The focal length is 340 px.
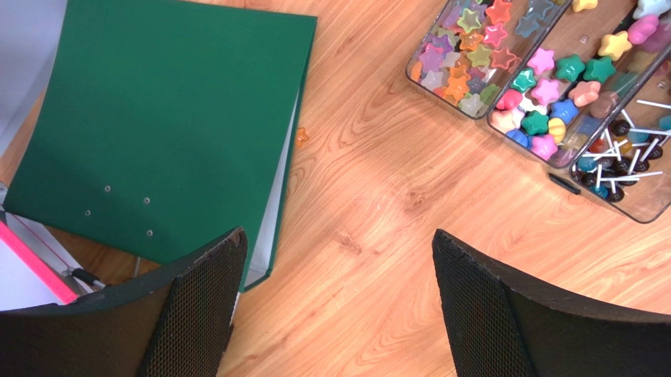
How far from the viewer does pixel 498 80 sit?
31.8cm

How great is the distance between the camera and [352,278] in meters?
0.399

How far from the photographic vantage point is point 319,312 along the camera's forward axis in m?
0.416

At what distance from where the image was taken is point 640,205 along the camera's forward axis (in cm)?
32.1

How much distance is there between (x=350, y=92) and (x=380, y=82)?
3.2 cm

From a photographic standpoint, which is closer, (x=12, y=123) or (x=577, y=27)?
(x=577, y=27)

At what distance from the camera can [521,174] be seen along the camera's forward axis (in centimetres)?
34.0

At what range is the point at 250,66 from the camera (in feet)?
1.150

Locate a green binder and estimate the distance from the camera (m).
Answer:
(158, 118), 0.366 m

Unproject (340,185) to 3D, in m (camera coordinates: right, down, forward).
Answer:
(0.000, -0.008, 0.382)

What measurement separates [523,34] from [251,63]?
263mm

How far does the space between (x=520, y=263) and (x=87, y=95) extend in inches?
20.30

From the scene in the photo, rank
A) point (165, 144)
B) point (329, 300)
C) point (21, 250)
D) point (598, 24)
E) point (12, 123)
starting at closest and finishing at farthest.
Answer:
point (21, 250) → point (598, 24) → point (165, 144) → point (329, 300) → point (12, 123)

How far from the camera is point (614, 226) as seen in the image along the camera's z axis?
33.0 cm

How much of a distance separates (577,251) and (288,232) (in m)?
0.310

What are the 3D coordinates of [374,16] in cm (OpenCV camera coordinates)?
(3.4, -17.8, 34.3)

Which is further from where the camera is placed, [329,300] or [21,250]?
[329,300]

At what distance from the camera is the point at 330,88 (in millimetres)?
366
